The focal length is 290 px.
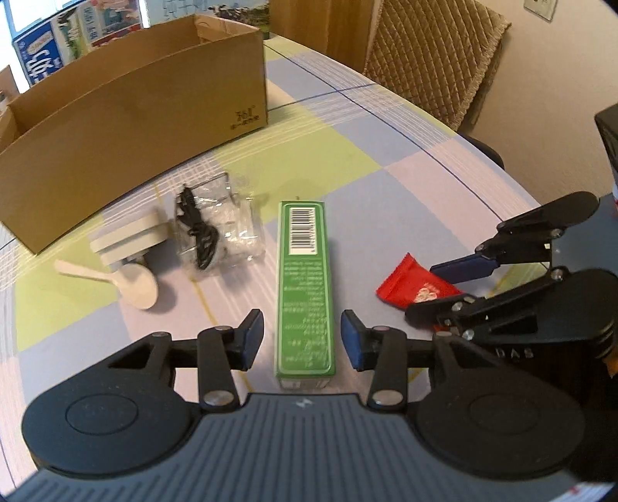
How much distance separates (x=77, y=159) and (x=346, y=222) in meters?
0.266

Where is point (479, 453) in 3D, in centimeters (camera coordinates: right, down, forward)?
(3.4, 4.0, 3.7)

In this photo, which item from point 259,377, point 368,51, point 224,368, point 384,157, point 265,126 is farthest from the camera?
point 368,51

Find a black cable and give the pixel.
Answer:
(202, 234)

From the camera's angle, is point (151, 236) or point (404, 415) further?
point (151, 236)

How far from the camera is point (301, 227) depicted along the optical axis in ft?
0.574

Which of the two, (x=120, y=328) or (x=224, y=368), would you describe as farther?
(x=120, y=328)

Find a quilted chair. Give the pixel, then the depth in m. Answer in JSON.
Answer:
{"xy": [429, 58], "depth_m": 0.658}

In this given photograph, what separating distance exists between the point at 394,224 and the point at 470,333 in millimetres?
148

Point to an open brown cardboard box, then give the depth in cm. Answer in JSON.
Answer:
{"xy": [135, 116], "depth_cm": 21.8}

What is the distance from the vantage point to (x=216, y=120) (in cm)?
28.6

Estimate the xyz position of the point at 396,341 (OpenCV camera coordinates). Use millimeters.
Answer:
(32, 33, 92)

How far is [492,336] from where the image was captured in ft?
0.372

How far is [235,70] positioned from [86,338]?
292mm

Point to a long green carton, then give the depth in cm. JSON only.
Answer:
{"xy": [305, 278], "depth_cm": 15.4}

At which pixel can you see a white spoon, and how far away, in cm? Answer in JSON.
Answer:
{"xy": [135, 286], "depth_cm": 20.6}

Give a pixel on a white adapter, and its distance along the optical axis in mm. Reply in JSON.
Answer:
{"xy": [128, 239], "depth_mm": 184}

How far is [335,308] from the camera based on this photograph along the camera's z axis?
0.212 meters

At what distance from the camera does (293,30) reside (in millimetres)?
701

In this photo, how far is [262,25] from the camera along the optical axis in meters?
0.515

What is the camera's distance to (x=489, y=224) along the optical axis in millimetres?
262

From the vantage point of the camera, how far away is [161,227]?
19.8 cm

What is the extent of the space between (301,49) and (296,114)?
0.945ft
